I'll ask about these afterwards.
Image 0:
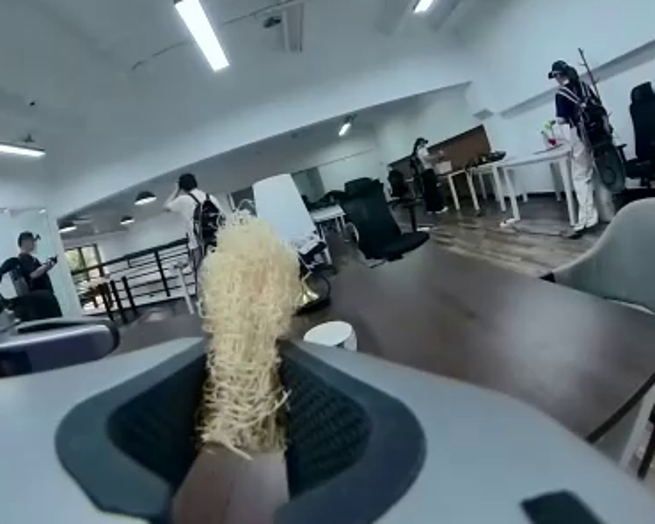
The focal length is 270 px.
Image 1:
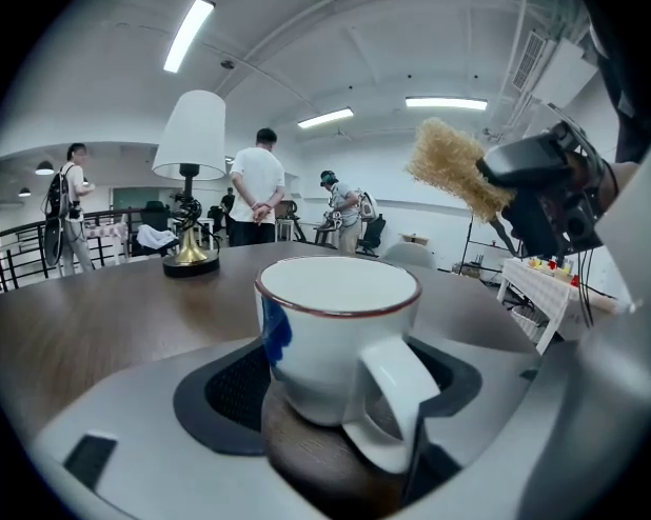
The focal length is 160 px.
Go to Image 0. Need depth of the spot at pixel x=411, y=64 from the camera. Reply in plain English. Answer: It's about 3.87 meters away.
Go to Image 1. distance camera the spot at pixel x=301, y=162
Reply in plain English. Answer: Its depth is about 4.67 meters.
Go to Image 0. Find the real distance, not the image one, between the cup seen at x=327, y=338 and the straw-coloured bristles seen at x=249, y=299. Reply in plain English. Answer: It's about 0.32 meters.
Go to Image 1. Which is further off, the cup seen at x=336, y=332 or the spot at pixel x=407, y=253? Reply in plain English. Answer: The spot at pixel x=407, y=253 is more distant.
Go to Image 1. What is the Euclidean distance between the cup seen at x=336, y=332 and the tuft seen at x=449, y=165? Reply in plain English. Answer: They're about 0.13 meters apart.
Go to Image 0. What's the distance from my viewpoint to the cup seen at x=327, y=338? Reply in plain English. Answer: That's 0.40 meters.
